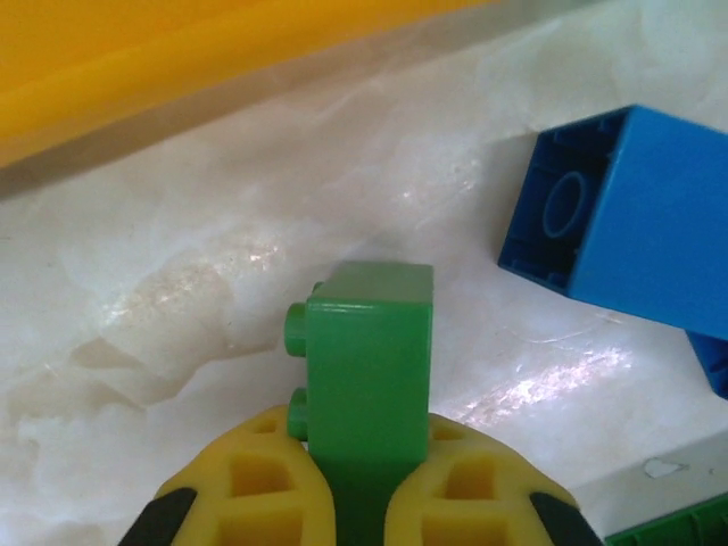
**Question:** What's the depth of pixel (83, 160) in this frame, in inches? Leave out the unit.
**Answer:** 3.7

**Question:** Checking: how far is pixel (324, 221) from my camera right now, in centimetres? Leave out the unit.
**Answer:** 10.0

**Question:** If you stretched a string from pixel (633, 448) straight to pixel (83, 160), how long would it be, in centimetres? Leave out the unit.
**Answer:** 14.8

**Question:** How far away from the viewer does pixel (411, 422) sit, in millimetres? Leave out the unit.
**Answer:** 70

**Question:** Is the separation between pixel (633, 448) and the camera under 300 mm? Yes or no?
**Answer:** Yes

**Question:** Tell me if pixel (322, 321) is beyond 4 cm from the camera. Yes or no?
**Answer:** Yes

